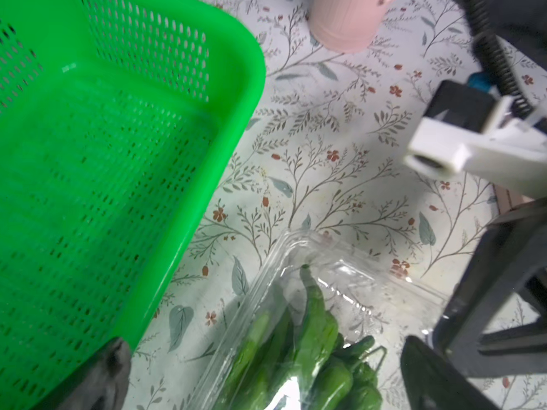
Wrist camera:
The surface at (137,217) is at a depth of 25.8 centimeters.
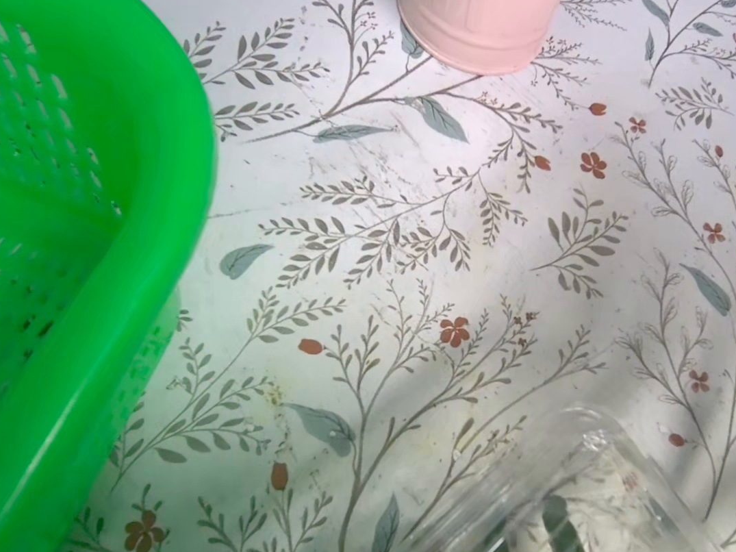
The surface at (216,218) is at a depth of 22.8 centimeters.
